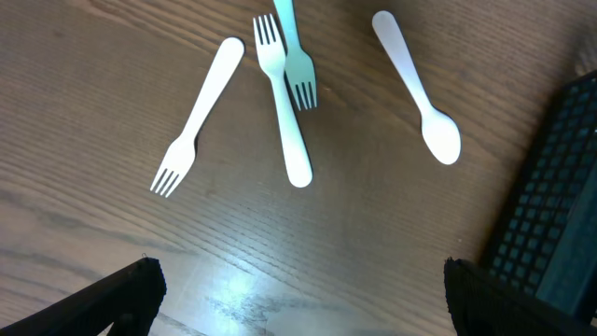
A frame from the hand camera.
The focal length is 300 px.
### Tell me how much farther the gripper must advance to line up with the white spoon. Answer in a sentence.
Projected onto the approach axis, the distance from the fingertips to the white spoon comes to 20.2 cm.

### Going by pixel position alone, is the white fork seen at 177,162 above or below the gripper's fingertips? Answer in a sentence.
The white fork seen at 177,162 appears above the gripper's fingertips in the 2D image.

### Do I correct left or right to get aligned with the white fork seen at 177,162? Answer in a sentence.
To center on the white fork seen at 177,162, the arm must translate left.

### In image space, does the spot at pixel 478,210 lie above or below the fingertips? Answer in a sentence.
The spot at pixel 478,210 appears above the fingertips in the frame.

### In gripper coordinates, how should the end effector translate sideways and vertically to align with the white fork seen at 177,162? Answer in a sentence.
In the gripper's own frame, pointing the fingers straight at the white fork seen at 177,162 calls for a shift of 11.5 cm left and 4.8 cm down.

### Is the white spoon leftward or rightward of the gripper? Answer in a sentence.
To line up with the white spoon, the gripper must shift right.

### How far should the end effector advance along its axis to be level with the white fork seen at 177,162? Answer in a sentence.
In the gripper's forward direction, the gap from the tips to the white fork seen at 177,162 measures 18.6 cm.

